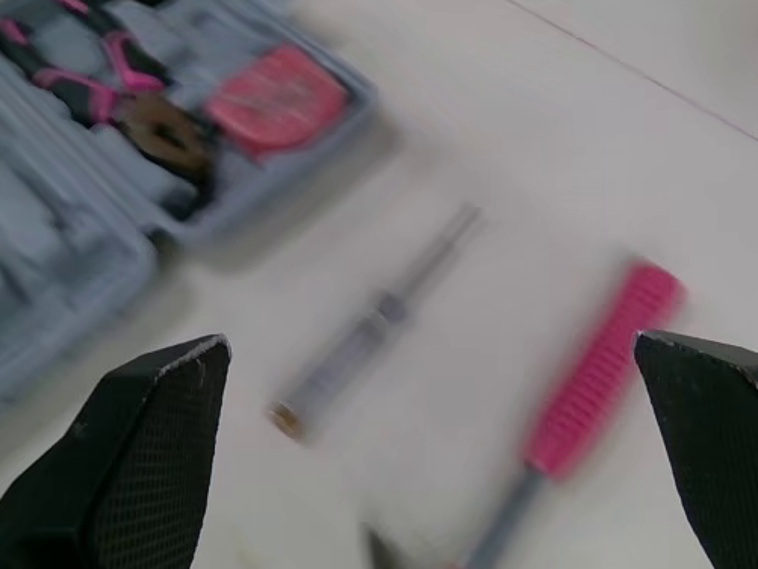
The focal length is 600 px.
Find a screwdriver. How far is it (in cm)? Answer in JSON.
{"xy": [329, 373], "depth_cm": 24.1}
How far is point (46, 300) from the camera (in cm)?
24.8
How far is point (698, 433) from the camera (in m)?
0.084
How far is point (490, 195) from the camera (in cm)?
27.9
